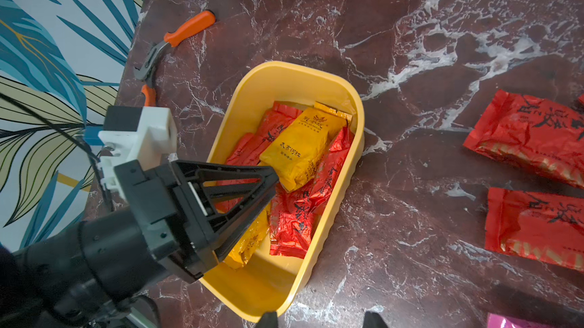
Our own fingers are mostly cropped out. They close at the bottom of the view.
Q: After going 90 mm forward, am I still short of the red sachet located at [531, 132]?
(a) Yes
(b) No
A: a
Q: Tell me how to nudge the arm so it's aiming right at the yellow sachet located at [294, 153].
(a) right by 28 mm and up by 16 mm
(b) left by 28 mm and up by 16 mm
A: b
Q: How far is the yellow sachet located at [294, 153] beyond where the jaws currently end, along the gripper axis?
(a) 688 mm
(b) 83 mm
(c) 168 mm
(d) 340 mm
A: c
Q: What vertical correction in the tool frame aligns the tool tip with the red sachet located at [531, 132]?
(a) down by 46 mm
(b) up by 46 mm
A: b
